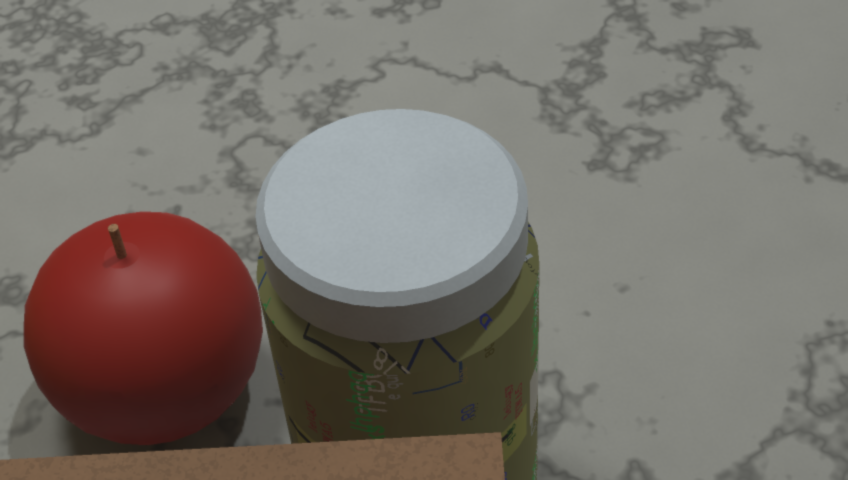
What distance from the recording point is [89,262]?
352 mm

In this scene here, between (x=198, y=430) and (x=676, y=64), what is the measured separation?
0.210 m

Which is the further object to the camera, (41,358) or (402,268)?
(41,358)

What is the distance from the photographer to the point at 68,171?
456 millimetres

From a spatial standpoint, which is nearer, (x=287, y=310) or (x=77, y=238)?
(x=287, y=310)

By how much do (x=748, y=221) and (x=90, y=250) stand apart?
196 millimetres

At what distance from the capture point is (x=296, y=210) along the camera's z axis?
0.925ft

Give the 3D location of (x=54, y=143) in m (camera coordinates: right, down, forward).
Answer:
(-0.122, -0.032, 0.466)

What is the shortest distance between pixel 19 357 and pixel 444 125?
17.3cm

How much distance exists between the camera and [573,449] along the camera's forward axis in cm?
37.4

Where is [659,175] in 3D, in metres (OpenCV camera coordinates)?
(0.074, -0.020, 0.441)

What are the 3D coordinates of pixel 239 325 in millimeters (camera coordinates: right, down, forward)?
(-47, 22, 358)

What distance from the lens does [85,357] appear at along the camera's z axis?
0.344 meters

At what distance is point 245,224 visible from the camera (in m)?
0.436

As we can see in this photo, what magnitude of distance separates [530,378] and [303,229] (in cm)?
6.5

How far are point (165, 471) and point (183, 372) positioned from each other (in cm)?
11.6

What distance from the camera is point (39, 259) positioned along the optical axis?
1.413ft

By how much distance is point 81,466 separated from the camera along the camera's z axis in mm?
235

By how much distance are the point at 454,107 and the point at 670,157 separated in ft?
0.241

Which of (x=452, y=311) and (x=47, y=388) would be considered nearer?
(x=452, y=311)

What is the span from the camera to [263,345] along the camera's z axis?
40.3cm
